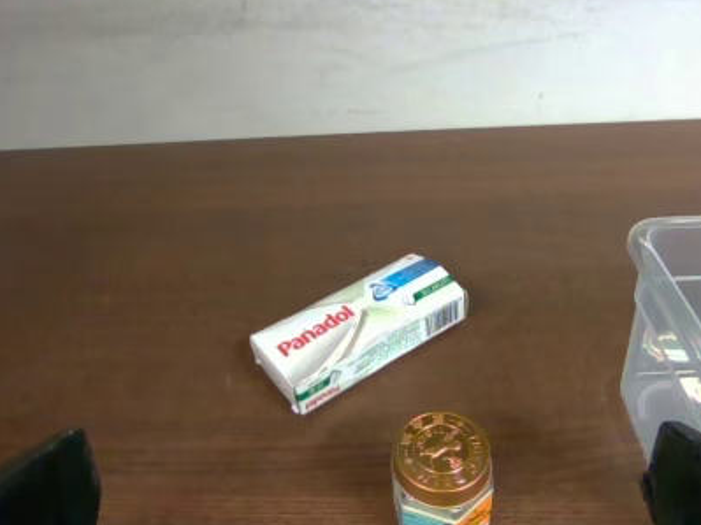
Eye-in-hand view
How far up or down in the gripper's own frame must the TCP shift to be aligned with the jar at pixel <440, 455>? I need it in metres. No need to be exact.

down by 0.10

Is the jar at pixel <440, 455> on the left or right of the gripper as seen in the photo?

right

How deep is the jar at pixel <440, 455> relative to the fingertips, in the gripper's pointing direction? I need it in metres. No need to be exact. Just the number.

0.10

